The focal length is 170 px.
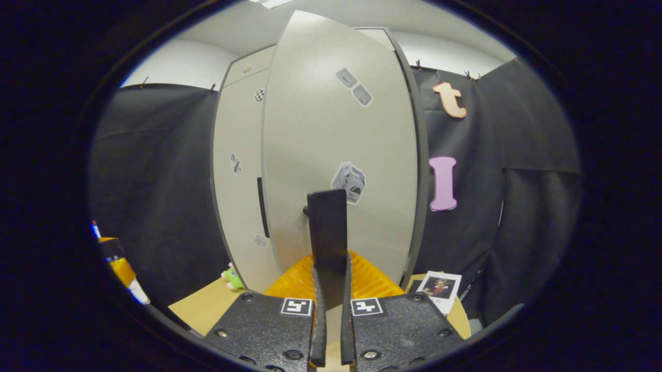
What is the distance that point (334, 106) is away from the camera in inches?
5.53

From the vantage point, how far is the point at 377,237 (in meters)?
0.15

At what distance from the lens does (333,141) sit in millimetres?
146

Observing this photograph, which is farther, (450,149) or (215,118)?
(450,149)

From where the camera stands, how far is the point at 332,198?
0.379 ft

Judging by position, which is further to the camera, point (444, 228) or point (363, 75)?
point (444, 228)

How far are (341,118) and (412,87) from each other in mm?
82

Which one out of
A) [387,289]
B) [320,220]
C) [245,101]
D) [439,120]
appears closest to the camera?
[387,289]

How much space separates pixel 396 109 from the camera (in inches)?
5.05

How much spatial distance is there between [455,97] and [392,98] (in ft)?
1.18

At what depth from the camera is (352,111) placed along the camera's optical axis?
13.8 cm

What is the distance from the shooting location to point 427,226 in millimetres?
359

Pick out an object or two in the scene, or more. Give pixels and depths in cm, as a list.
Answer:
- cabinet stickers (350, 182): 14.9 cm

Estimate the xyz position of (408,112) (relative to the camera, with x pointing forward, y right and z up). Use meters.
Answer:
(0.126, 0.071, 0.081)

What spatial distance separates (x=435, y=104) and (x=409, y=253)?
0.40 m

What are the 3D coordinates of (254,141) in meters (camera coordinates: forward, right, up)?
(0.161, -0.086, 0.061)

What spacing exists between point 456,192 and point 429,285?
0.26 meters

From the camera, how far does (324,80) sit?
13.5 cm
